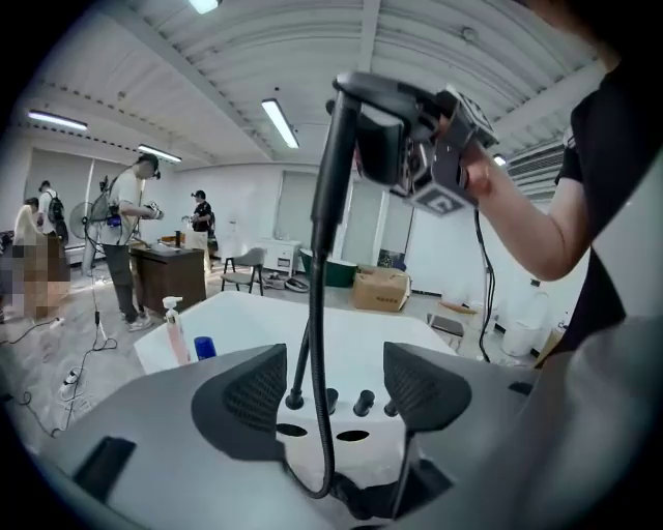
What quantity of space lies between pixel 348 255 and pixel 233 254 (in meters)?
3.189

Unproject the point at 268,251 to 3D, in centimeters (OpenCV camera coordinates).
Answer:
(-152.2, -35.3, 344.2)

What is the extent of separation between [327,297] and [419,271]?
8.474ft

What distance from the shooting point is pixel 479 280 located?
9.779ft

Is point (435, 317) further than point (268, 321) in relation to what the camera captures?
Yes

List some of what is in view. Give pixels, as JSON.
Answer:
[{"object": "thin black hose", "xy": [316, 383]}]

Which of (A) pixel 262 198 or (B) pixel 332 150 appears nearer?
(B) pixel 332 150

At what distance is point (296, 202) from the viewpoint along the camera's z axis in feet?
12.438

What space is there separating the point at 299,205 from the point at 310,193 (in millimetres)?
414

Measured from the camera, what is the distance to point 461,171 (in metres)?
0.114

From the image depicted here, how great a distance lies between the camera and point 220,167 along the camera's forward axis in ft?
11.624

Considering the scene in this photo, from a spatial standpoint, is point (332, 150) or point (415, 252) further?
point (415, 252)

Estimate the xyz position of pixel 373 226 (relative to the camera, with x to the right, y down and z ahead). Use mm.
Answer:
(996, -1038, 3903)

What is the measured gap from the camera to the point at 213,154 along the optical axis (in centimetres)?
318.9

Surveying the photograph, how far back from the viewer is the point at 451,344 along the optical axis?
1511mm

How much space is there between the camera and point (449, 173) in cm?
11.2

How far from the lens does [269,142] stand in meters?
2.767

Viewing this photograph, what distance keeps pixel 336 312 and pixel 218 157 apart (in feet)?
17.581
